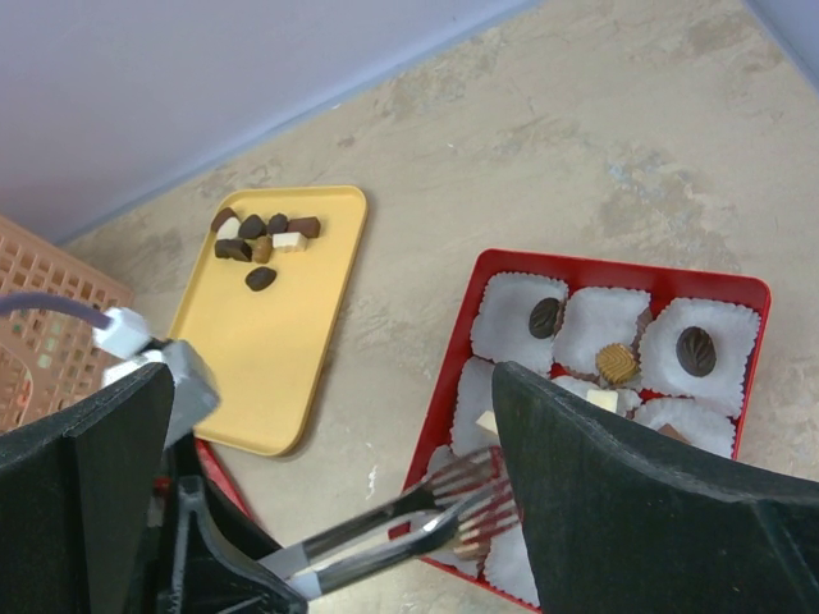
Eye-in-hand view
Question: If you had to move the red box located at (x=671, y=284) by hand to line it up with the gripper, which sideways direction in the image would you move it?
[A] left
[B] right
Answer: [A] left

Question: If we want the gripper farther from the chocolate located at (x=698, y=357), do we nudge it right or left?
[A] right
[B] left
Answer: [B] left

